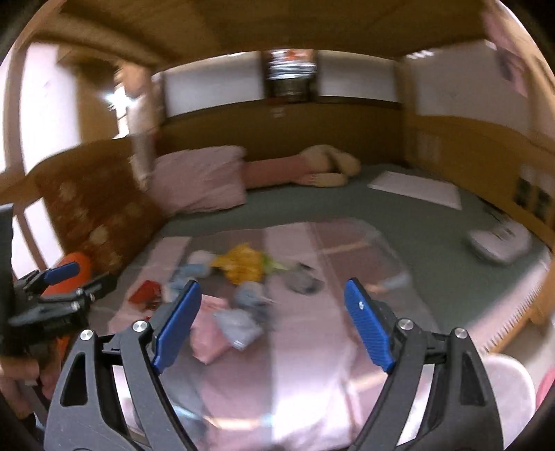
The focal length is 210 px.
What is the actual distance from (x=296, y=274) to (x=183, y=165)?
88.1 cm

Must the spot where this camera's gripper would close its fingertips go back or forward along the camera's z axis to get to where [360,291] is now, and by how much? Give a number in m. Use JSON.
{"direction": "back", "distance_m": 0.029}

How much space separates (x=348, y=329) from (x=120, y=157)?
1.117m

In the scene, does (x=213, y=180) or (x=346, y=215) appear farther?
(x=213, y=180)

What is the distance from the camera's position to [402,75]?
3.827 feet

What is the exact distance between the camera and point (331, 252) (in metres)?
0.579

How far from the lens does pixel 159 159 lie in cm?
102.5

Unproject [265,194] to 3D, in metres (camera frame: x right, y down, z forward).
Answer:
(-0.046, -0.159, 1.066)

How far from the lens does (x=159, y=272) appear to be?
559 mm

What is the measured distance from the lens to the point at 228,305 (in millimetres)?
442

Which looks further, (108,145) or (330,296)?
(108,145)

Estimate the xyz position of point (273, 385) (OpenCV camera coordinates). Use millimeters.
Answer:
(-1, 253, 271)

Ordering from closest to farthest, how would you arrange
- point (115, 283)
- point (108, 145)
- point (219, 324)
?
1. point (115, 283)
2. point (219, 324)
3. point (108, 145)

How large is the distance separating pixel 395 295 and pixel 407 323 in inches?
16.09

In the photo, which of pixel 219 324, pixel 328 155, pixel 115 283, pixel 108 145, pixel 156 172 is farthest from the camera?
pixel 328 155

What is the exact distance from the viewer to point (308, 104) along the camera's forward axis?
130.5 cm

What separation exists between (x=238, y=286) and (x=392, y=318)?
45.3 centimetres

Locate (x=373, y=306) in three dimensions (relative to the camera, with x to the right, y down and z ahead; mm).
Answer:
(46, 38, 87)

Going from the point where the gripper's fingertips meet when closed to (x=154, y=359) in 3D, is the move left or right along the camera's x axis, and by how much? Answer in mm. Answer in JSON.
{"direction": "left", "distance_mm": 47}

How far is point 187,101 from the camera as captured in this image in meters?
1.283

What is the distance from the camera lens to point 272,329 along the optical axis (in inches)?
14.89

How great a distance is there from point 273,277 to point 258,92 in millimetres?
1334

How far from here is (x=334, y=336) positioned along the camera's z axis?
0.345 metres

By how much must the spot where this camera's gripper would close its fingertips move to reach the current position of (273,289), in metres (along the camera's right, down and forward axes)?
(-0.005, 0.111, 0.348)

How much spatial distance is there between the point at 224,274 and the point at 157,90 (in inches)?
58.43

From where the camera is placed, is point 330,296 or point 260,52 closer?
point 330,296

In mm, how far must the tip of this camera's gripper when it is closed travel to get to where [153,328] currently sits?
77
